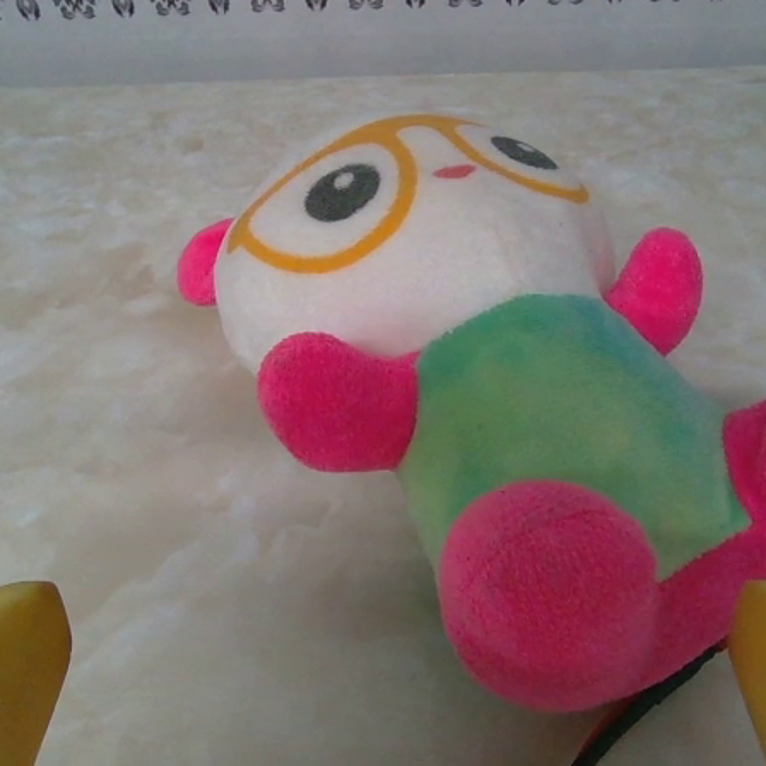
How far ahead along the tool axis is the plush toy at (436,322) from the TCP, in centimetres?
The plush toy at (436,322): 8.5 centimetres.
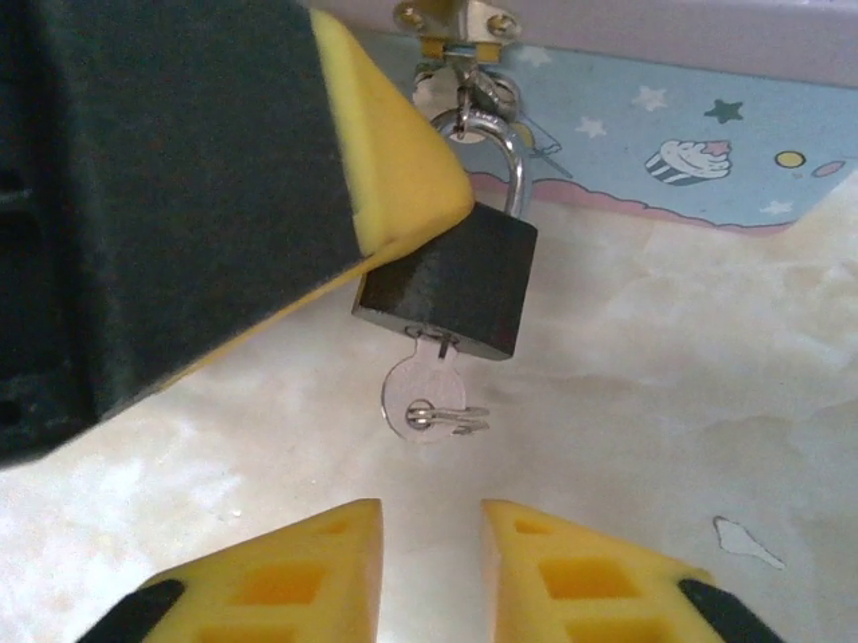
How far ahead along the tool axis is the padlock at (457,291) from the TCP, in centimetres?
The padlock at (457,291): 2.3 centimetres.
